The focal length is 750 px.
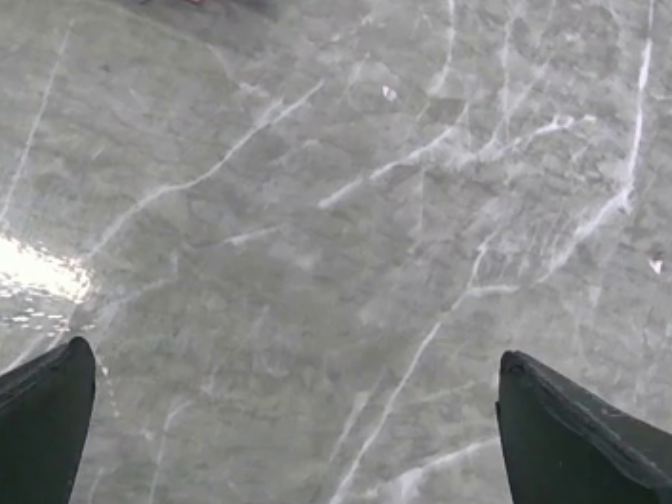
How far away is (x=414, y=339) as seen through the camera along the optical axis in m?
0.34

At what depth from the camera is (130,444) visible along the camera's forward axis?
0.29 meters

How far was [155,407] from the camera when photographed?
0.29 m

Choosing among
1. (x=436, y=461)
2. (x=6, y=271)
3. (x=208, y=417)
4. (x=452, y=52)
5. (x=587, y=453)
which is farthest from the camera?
(x=452, y=52)

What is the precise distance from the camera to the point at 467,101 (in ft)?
1.22

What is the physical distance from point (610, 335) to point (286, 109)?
0.20 m

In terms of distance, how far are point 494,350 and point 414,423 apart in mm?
55

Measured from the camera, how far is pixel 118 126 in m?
0.30

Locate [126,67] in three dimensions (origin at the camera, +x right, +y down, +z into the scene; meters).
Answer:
(-0.086, -0.076, 0.307)

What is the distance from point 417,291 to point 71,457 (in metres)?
0.23

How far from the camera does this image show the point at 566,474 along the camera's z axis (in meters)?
0.11

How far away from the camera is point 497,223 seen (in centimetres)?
36.9

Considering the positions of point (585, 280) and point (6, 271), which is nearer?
point (6, 271)

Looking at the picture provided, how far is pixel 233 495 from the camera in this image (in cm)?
30.0

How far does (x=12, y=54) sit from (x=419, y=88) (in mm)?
181

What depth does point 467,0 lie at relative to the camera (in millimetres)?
379

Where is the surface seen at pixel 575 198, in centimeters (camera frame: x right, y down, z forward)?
(12.4, -2.7, 38.9)

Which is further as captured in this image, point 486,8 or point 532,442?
point 486,8

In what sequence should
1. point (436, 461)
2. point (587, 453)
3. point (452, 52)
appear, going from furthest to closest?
point (452, 52) > point (436, 461) > point (587, 453)

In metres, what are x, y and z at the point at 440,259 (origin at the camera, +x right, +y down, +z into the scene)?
(0.049, 0.004, 0.353)

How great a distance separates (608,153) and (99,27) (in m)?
0.26

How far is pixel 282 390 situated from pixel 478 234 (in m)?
0.12

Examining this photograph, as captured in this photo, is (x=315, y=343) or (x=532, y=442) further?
(x=315, y=343)
